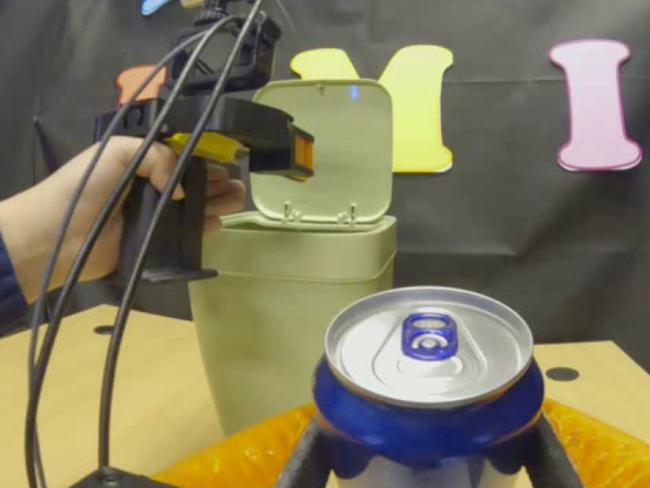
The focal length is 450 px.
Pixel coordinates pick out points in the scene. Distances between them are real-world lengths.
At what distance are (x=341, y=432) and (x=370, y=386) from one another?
0.060ft

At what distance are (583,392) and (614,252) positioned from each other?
34.0 centimetres

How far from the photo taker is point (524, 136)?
0.752 meters

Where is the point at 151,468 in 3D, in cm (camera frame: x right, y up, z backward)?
(-22.0, -29.1, -41.6)

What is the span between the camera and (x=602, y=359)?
25.34 inches

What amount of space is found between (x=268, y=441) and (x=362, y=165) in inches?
19.03

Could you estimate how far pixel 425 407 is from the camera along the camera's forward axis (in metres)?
0.093

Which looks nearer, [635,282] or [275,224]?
[275,224]

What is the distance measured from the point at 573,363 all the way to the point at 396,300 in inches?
27.42

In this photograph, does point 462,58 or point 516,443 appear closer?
point 516,443

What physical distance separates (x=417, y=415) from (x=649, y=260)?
831 mm

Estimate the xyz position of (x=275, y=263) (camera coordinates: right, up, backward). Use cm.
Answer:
(-4.6, -2.0, -40.3)

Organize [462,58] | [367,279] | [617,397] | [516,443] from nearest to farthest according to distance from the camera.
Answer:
[516,443] < [367,279] < [617,397] < [462,58]

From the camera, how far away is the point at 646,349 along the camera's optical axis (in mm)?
697

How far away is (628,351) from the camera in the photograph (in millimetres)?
715

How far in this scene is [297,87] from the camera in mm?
552

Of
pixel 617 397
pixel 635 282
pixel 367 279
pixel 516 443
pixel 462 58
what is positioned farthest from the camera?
pixel 462 58

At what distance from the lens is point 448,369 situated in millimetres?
102

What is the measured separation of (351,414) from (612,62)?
0.879 m

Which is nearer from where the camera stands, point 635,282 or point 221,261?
point 221,261

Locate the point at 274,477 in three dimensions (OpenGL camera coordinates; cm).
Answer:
(-1.7, -6.6, -9.5)

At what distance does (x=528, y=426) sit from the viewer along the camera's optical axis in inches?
3.86

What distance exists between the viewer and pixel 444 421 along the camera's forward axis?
0.305 ft
